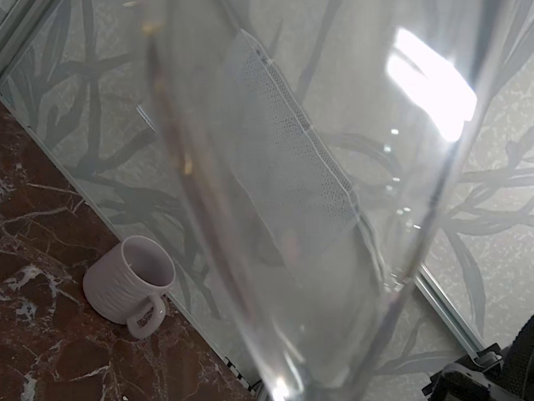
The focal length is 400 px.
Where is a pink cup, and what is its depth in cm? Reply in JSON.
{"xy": [127, 281], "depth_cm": 54.8}
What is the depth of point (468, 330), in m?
0.719
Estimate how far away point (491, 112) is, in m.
0.627
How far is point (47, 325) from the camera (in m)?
0.498
